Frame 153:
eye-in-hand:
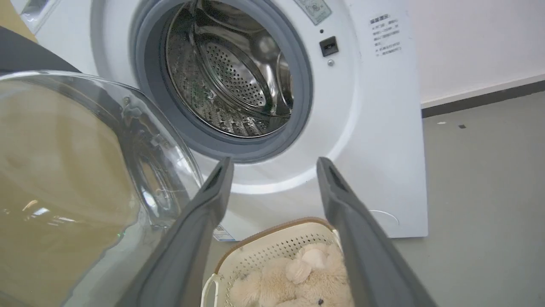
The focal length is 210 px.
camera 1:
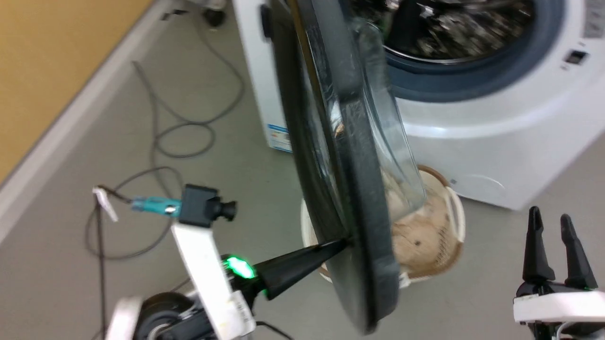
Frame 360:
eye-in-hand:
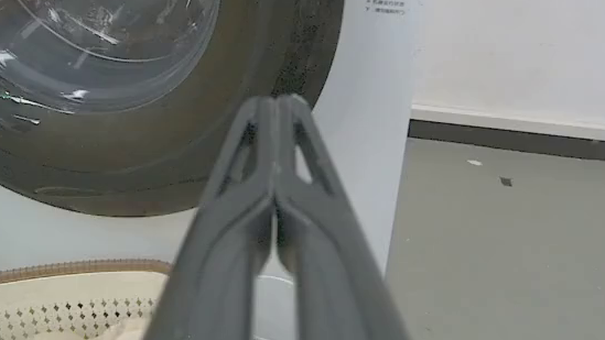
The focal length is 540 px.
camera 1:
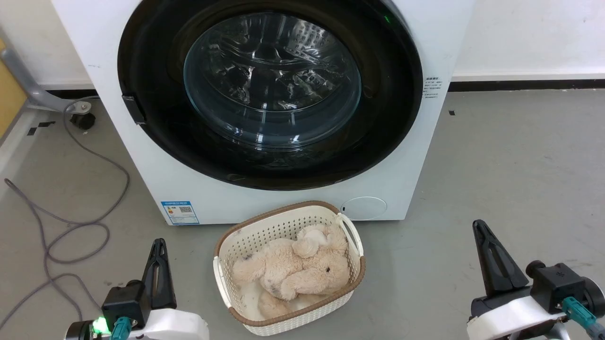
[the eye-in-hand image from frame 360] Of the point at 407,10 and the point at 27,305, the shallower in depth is the point at 407,10.
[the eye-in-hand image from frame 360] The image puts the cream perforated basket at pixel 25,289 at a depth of 57 centimetres.
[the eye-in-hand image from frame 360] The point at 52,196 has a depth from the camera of 53 centimetres.
